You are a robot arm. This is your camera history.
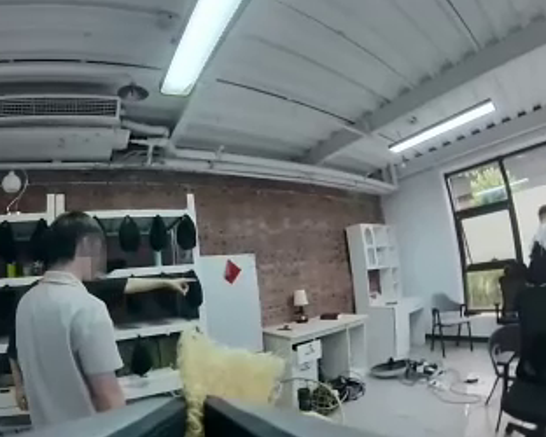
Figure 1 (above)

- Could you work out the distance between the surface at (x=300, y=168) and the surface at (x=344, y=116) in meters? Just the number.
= 0.77
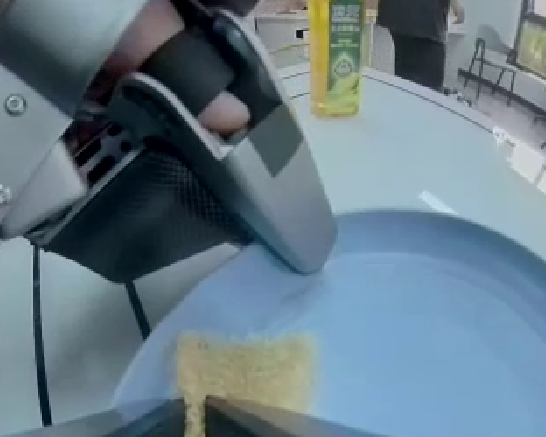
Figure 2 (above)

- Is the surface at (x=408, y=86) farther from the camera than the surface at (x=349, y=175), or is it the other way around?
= surface at (x=408, y=86)
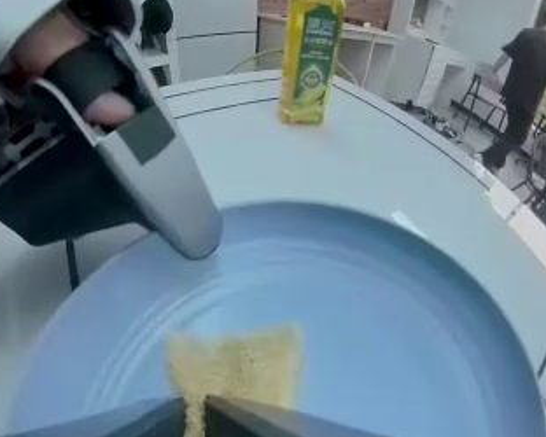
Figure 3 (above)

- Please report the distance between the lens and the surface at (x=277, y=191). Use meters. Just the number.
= 0.23
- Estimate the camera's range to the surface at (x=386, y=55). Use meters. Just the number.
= 2.39
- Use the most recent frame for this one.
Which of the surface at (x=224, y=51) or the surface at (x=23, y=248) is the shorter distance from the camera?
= surface at (x=23, y=248)
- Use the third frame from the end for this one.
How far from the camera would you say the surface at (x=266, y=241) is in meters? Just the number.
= 3.19
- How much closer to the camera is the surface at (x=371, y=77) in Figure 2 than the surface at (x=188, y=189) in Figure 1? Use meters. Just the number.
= 2.31
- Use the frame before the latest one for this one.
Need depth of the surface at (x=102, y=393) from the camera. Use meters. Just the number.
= 0.10
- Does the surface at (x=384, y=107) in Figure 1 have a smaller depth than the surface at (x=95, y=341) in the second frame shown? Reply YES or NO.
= NO
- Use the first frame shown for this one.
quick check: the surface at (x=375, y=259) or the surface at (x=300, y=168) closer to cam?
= surface at (x=300, y=168)
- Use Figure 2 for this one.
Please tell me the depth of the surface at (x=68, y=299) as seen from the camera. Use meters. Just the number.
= 0.14
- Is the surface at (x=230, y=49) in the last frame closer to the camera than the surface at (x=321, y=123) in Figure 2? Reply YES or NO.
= NO
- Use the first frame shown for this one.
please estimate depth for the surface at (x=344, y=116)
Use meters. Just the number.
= 3.02
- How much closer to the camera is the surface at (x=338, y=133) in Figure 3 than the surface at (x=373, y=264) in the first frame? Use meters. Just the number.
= 3.56
